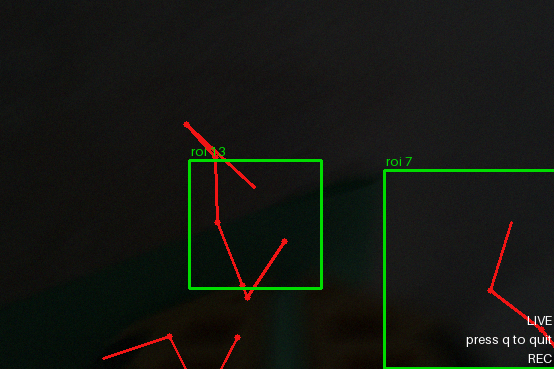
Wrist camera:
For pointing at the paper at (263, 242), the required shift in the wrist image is up.
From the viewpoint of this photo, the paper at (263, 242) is 0.08 m away.
